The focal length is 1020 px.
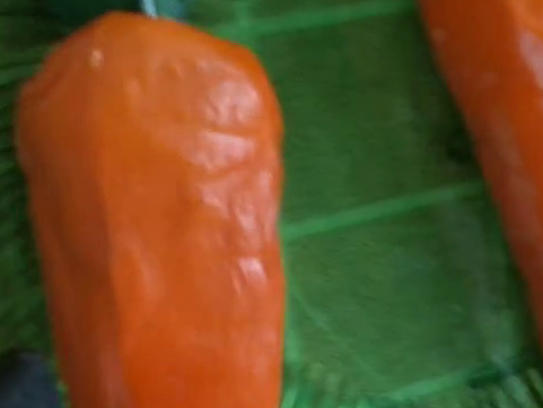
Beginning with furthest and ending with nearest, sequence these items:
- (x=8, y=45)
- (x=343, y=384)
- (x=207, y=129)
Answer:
1. (x=343, y=384)
2. (x=8, y=45)
3. (x=207, y=129)

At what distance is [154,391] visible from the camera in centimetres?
13.9

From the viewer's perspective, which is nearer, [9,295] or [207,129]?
[207,129]

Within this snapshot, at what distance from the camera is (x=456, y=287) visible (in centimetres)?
21.1

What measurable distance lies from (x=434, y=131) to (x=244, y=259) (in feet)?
0.247

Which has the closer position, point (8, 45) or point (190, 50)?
point (190, 50)

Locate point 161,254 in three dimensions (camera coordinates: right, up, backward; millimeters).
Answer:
(-14, -7, -136)

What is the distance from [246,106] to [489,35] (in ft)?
0.177

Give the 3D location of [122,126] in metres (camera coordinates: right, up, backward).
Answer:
(-0.019, 0.010, -0.132)

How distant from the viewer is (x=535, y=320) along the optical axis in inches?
8.42

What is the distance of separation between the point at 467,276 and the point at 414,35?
5.2 cm

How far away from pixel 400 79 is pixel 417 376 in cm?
6.1

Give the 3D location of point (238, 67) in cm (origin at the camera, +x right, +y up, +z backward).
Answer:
(-0.5, 1.9, -14.0)

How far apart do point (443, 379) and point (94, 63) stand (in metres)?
0.114

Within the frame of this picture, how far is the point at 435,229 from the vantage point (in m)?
0.207

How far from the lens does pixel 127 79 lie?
0.433ft

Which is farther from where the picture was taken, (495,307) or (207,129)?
(495,307)

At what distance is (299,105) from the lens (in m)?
0.190

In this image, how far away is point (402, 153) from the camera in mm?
201

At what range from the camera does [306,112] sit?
19.1 cm

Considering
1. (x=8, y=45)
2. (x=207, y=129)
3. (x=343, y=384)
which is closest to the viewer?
(x=207, y=129)

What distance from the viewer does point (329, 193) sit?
0.196m
